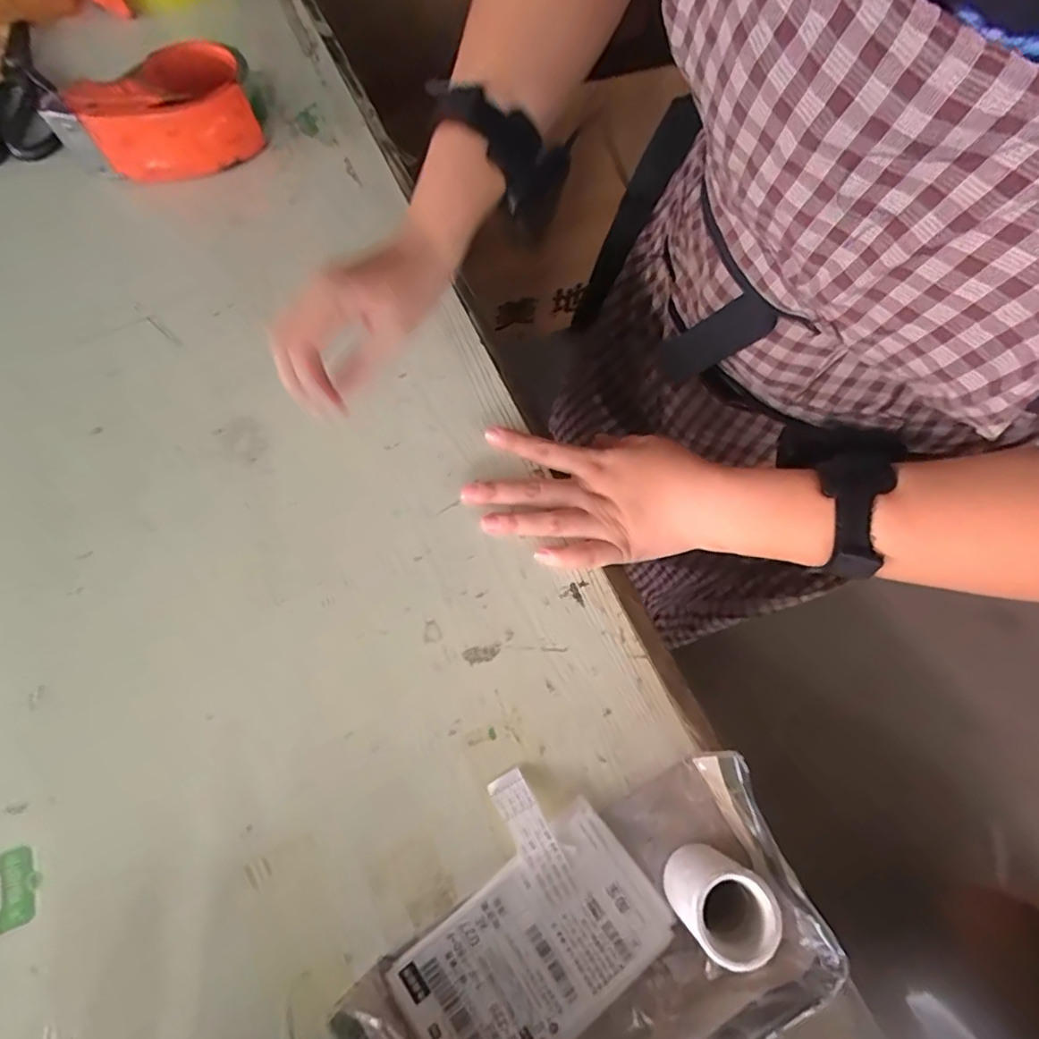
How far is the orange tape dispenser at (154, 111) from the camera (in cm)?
49.2
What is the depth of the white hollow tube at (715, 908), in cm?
28.9
